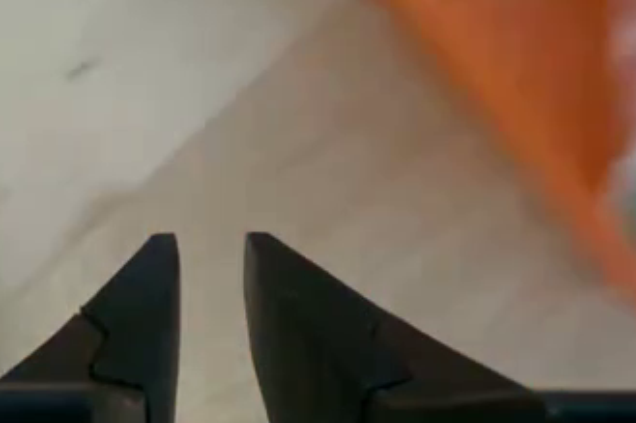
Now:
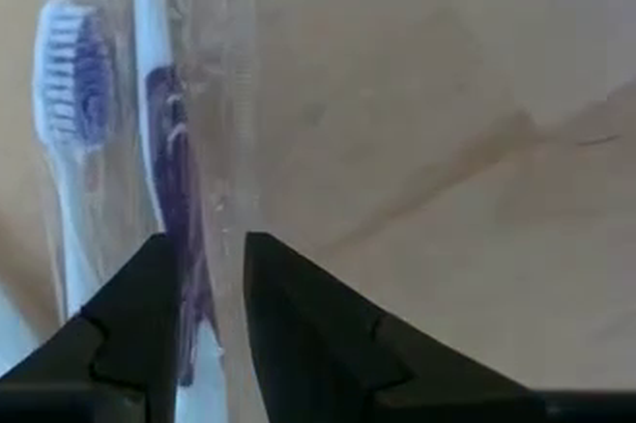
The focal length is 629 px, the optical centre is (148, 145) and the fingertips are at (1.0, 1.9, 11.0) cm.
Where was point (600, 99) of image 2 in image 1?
[155, 167]
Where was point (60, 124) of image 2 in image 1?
out of view
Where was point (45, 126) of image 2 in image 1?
out of view
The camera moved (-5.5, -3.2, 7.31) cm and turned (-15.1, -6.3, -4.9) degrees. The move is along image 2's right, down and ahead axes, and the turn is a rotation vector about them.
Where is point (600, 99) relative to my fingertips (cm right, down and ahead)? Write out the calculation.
Same point in image 1: (155, 167)
Lens distortion: small
Corrected for the turn = (155, 167) rotated by (15.1, 6.3, 4.9) degrees = (231, 2)
Disparity in x = 231 - 600 = -369 px
Pixels from centre = 231 - 148 = 83 px
Depth = (focal length * move right - pixels from centre * move ahead) / disparity = (629 * (-5.5) - 83 * 7.31) / (-369) = (-3459.5 - 606.73) / (-369) = -4066.23 / (-369) = 11.0 cm
Right of the camera = (x - centre x) * depth / focal length = (600 - 148) * 11.0 / 629 = 7.9 cm
Down from the camera = (y - centre y) * depth / focal length = (99 - 145) * 11.0 / 629 = -0.8 cm
Offset = (right, down, depth) - fingertips = (7.9, -0.8, 11.0) - (1.0, 1.9, 11.0) = (6.9, -2.7, 0.0) cm
Between the fingers? no
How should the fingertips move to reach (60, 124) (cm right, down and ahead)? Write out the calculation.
Same point in image 1: out of view, so can't triangulate
Depth by eye: about 12.5 cm
Right of the camera = (x - centre x) * depth / focal length = (60 - 148) * 12.5 / 629 = -1.7 cm
Down from the camera = (y - centre y) * depth / focal length = (124 - 145) * 12.5 / 629 = -0.4 cm
Offset = (right, down, depth) - fingertips = (-1.7, -0.4, 12.5) - (1.0, 1.9, 11.0) = (-2.7, -2.3, 1.5) cm
Between the fingers? no
